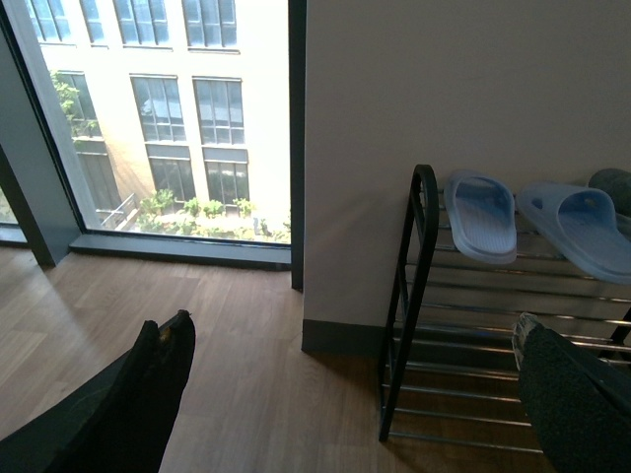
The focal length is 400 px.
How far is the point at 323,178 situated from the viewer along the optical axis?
0.63 metres

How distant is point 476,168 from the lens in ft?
1.94

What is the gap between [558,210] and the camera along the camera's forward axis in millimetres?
520

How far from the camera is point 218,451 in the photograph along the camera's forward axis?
759 millimetres

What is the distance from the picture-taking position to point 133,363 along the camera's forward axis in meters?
0.07

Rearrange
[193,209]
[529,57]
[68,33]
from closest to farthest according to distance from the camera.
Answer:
[529,57], [68,33], [193,209]

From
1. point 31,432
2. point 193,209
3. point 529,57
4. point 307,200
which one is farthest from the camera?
point 193,209

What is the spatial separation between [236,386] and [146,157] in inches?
26.82

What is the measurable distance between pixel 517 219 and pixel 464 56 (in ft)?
0.86

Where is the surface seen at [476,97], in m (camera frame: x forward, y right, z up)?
(0.535, 0.222, 0.199)

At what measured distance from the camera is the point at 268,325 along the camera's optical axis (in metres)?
1.03

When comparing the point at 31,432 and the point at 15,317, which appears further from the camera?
the point at 15,317

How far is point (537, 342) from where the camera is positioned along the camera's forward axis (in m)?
0.09

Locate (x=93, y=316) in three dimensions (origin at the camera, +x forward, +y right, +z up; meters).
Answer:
(1.064, -0.604, -0.203)

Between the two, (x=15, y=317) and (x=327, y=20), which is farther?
(x=15, y=317)

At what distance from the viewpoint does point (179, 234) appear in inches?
49.36

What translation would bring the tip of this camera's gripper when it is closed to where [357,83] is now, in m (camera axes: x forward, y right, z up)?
(0.440, 0.050, 0.241)

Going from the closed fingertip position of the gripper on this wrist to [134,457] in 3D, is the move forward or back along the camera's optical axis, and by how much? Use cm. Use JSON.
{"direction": "back", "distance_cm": 2.9}

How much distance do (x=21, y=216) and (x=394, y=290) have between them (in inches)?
42.68

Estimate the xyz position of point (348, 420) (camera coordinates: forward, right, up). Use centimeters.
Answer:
(80.8, 7.0, -36.7)

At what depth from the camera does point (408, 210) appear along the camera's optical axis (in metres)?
0.63

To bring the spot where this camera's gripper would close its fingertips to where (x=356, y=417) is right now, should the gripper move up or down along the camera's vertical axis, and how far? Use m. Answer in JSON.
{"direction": "down", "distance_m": 0.342}

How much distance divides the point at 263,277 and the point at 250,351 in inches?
11.18

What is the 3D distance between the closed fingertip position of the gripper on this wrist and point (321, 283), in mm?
646

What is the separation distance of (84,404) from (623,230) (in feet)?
2.04

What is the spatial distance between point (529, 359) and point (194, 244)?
1.25 m

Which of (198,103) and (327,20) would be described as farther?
(198,103)
